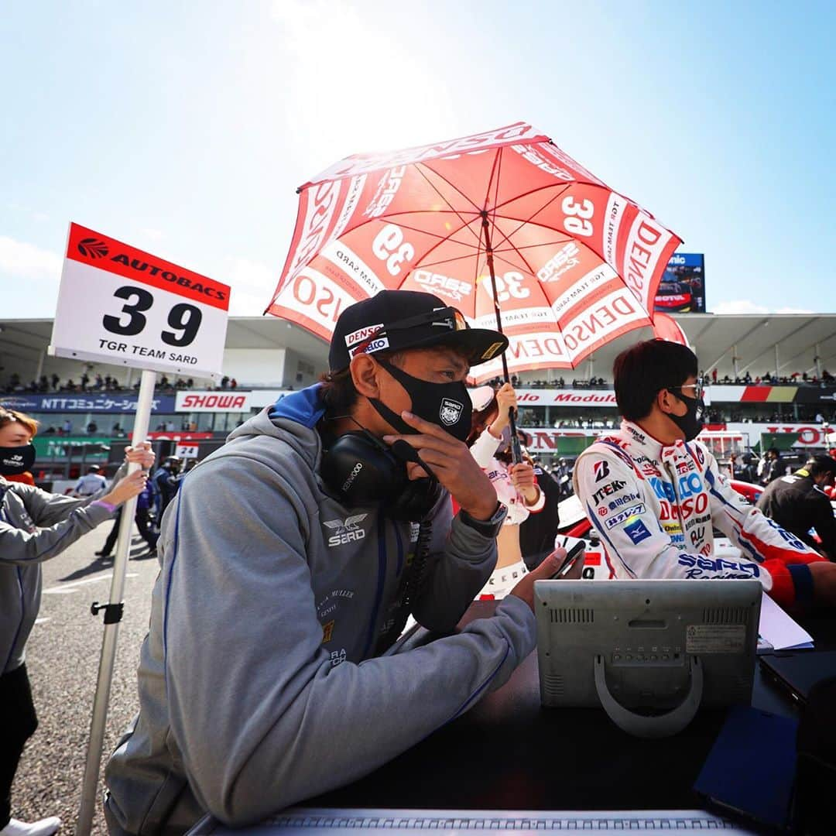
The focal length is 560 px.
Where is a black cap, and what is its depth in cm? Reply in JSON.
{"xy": [408, 328], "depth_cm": 78.1}
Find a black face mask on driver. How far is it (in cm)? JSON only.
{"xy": [429, 404], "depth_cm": 80.1}
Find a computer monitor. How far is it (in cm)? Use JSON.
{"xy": [646, 648], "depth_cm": 62.5}
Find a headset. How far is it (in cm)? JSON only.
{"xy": [378, 476], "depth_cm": 70.1}
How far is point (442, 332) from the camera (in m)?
0.787
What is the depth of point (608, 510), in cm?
111.6
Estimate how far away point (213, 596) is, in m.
0.531
